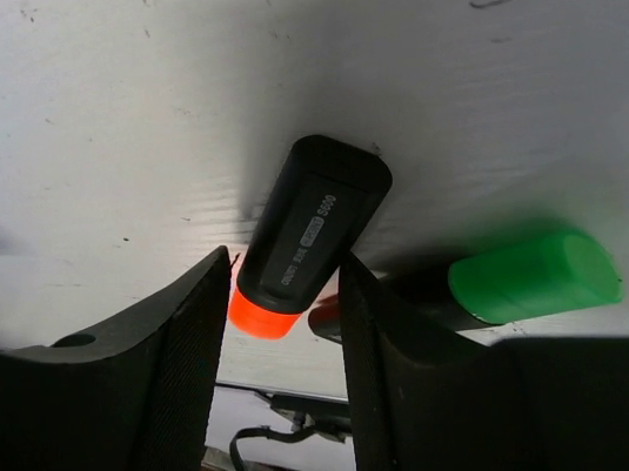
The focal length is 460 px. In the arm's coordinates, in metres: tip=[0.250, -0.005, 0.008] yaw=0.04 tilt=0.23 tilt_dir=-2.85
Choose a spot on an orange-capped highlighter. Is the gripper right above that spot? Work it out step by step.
Orange-capped highlighter: pixel (333, 183)
Spot straight below the gripper: (284, 256)
Offset right in the image ≈ 0.015 m
Offset up in the image ≈ 0.049 m
Image right, in the arm's axes = (cos(yaw), sin(yaw)) = (cos(0.04), sin(0.04)) = (0.999, 0.040)
Image up, in the arm's axes = (-sin(yaw), cos(yaw)) = (-0.040, 0.999)
Move = offset right · image right + offset up · image up = 0.015 · (0.999, 0.040) + 0.049 · (-0.040, 0.999) = (0.013, 0.050) m
Goal = tip + move = (0.250, -0.005) + (0.013, 0.050) = (0.263, 0.045) m
Length of the move = √(0.013² + 0.050²) = 0.052 m
Lined up (within 0.02 m)? 0.052 ≥ 0.02, so no
